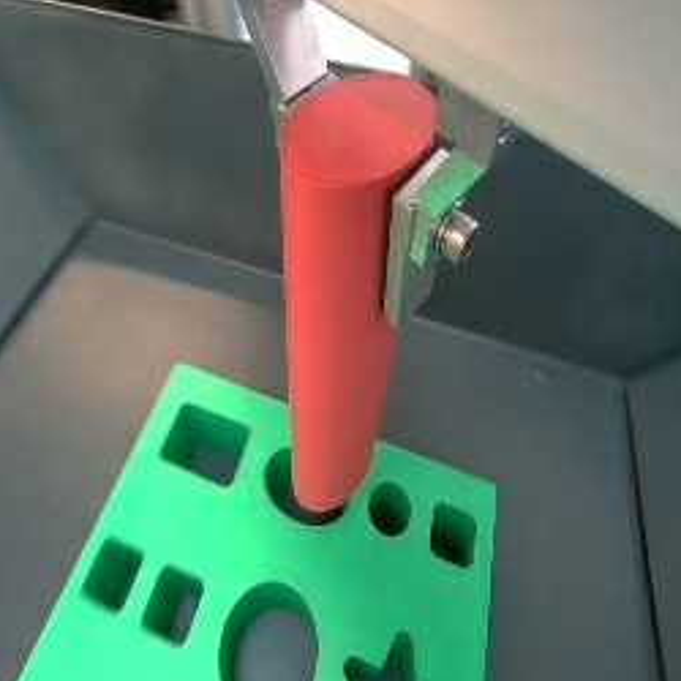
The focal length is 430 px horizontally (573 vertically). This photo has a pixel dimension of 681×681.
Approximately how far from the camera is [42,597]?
273 mm

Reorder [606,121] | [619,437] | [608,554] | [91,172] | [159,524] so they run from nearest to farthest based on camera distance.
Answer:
[606,121] < [159,524] < [608,554] < [619,437] < [91,172]

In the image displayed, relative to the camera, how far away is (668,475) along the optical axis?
31.0cm

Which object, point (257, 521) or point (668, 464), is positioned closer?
point (257, 521)

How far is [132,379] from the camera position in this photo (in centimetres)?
35.3

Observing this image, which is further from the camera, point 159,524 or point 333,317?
point 159,524

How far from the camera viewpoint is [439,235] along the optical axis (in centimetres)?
10.8

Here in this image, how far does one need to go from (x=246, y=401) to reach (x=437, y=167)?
21.3 cm

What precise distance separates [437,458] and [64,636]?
0.253 meters

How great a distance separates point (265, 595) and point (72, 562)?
14.1cm

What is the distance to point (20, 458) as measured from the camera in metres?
0.316

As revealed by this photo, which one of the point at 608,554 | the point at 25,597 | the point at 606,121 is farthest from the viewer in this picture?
the point at 608,554

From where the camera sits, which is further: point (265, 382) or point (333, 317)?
point (265, 382)

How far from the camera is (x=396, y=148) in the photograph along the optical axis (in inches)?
4.45

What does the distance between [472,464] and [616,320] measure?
0.151 meters

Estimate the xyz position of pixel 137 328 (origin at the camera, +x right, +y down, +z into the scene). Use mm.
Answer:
(-182, -8, 378)

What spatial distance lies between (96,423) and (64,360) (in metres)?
0.062

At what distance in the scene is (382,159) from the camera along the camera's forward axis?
0.363 ft

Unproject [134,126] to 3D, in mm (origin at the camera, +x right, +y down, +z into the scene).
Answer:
(-180, -141, 368)

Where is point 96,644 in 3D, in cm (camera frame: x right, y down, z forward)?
(-12.8, 12.0, 22.0)

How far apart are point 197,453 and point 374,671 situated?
0.173 meters

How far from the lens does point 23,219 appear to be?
1.262 feet

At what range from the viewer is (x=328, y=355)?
0.464 ft
